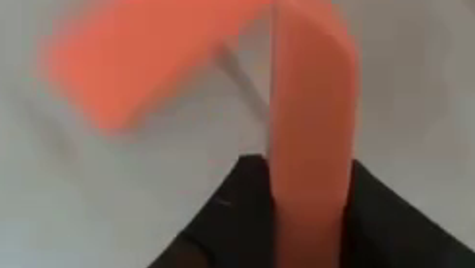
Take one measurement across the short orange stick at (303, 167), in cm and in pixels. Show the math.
Physical size ≈ 1.1 cm
Edge pixels: (269, 166), (349, 169)
Size in the image = √((349 − 269)² + (169 − 166)²) = 80 px
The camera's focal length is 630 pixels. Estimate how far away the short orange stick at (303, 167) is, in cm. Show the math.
Depth = focal length × physical size ÷ size in the image = 630 × 1.1 ÷ 80 = 8.7 cm
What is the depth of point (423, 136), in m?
0.121
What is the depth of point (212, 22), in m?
0.109
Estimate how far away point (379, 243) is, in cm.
7.3
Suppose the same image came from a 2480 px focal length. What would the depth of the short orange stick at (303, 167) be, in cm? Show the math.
Depth = focal length × physical size ÷ size in the image = 2480 × 1.1 ÷ 80 = 34.1 cm
